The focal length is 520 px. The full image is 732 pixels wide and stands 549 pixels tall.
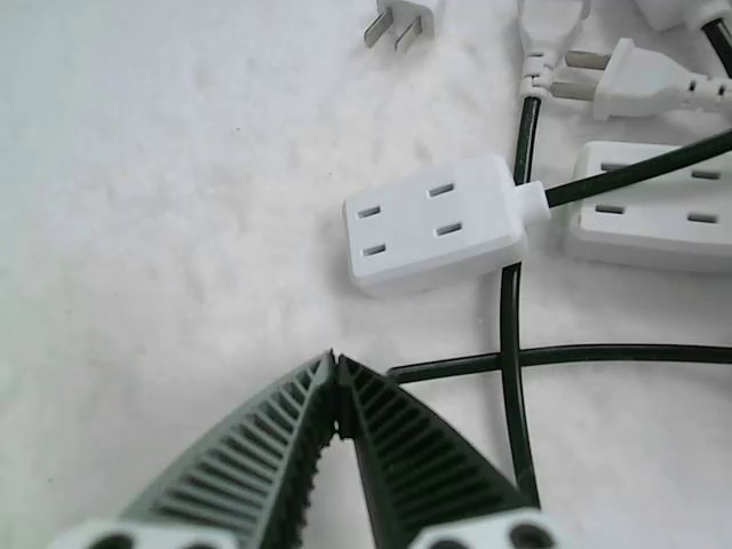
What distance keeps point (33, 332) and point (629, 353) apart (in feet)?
0.561

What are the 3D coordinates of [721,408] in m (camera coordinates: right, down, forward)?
(0.089, 0.034, 0.125)

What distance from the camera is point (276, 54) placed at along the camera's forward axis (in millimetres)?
167

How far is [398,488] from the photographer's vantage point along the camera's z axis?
92mm

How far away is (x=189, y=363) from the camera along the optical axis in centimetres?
15.1

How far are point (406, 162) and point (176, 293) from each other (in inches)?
3.10

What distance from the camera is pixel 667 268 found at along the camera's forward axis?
0.436 feet

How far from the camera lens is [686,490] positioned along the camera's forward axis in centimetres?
12.3

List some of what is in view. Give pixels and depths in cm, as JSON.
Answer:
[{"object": "white outlet socket block", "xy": [428, 224], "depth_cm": 13.5}]

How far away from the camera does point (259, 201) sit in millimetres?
158

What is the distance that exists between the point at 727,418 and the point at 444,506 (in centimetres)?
8.3

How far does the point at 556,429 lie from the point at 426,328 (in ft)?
0.133

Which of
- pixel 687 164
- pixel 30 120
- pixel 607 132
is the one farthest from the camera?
pixel 30 120

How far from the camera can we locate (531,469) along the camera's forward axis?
0.413 ft

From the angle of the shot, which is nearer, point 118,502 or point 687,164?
point 687,164

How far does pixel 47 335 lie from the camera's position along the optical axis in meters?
0.162

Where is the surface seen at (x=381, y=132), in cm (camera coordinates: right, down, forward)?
(0.8, -4.1, 15.6)

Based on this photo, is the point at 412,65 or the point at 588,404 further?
the point at 412,65
